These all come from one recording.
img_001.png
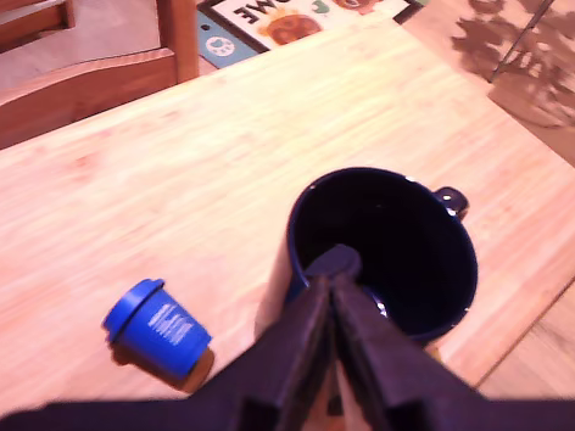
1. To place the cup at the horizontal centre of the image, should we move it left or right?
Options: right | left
right
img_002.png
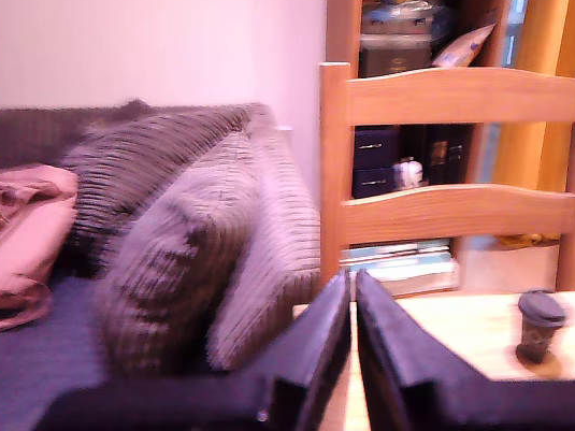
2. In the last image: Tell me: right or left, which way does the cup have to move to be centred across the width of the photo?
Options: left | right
left
